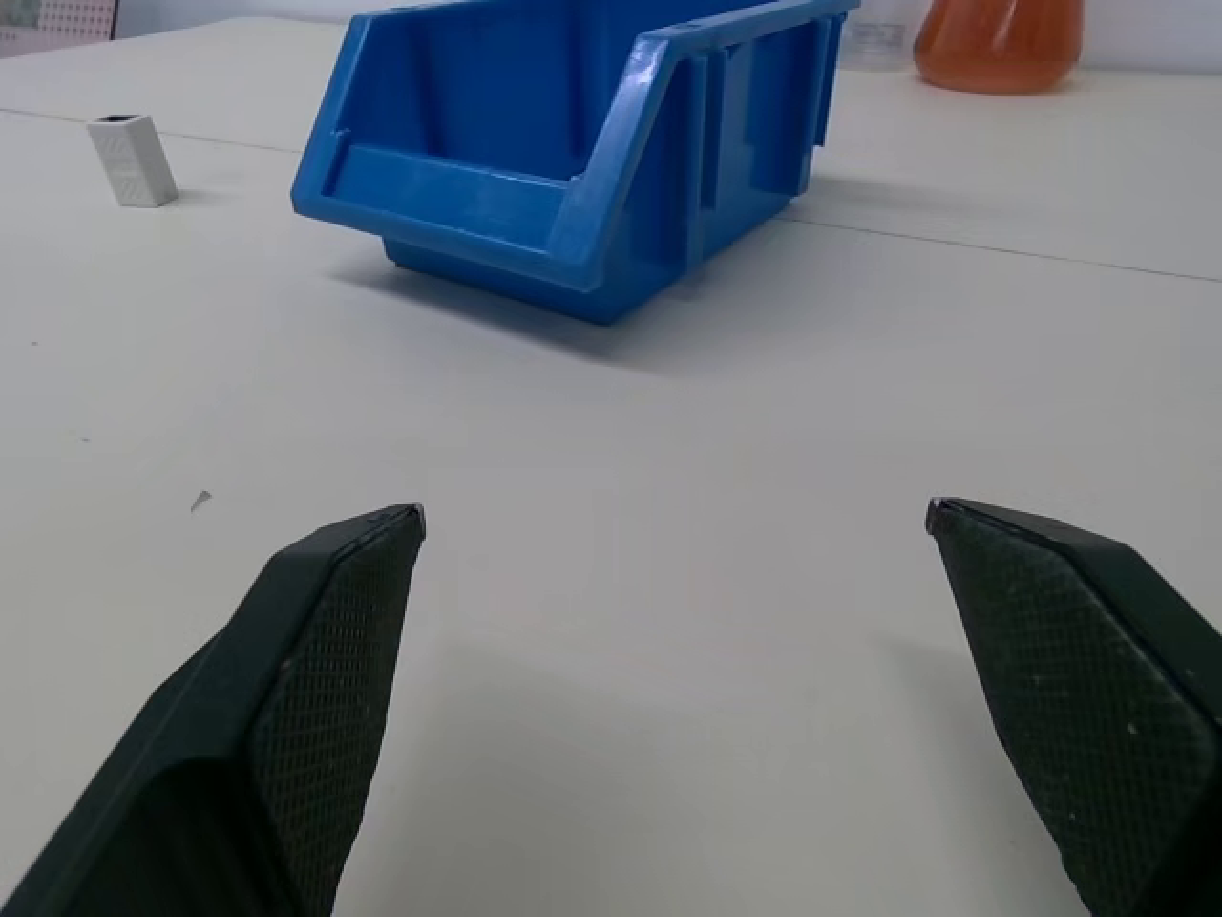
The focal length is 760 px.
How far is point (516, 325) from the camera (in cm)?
23.6
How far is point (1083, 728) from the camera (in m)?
0.070
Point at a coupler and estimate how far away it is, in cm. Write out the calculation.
Pixel: (132, 159)
Endpoints: (106, 171), (163, 150)
Size in pixels = sqrt((163 - 106)**2 + (171 - 150)**2) = 61 px
Real size ~ 2.5 cm
Distance from the camera = focal length * real size / size in pixels = 760 * 2.5 / 61 = 31.1 cm
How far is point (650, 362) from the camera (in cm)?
21.7
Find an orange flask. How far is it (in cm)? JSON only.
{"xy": [997, 39], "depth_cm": 46.4}
